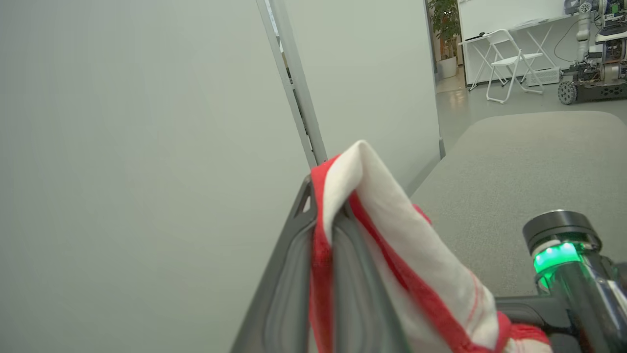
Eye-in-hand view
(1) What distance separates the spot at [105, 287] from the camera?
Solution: 41 cm.
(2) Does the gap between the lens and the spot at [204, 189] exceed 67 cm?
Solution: No.
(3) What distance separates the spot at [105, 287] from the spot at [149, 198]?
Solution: 17 cm.
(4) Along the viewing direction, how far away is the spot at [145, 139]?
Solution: 44 cm.
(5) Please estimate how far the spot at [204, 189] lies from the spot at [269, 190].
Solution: 17 cm.
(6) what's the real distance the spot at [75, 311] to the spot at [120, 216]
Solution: 17 cm.
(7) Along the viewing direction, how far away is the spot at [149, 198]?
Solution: 45 cm.
